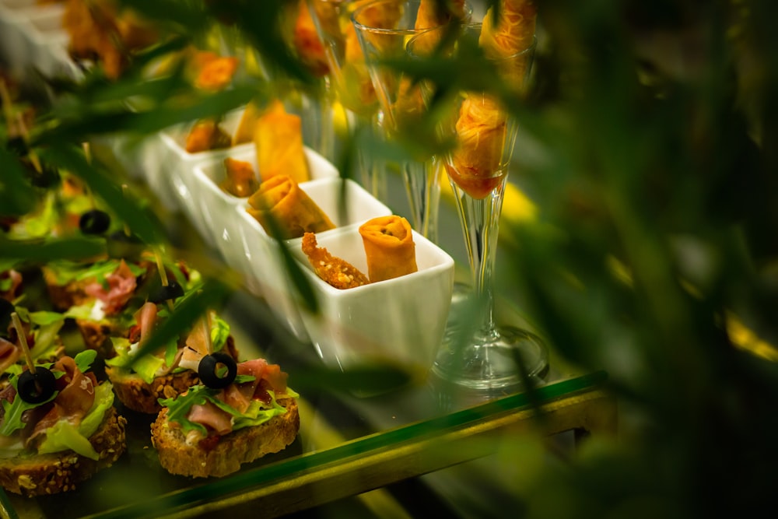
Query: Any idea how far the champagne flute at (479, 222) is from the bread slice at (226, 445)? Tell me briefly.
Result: approx 14.9 centimeters
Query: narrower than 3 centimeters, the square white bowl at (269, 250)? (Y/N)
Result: N
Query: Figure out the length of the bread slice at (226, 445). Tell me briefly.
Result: About 6.0 centimeters.
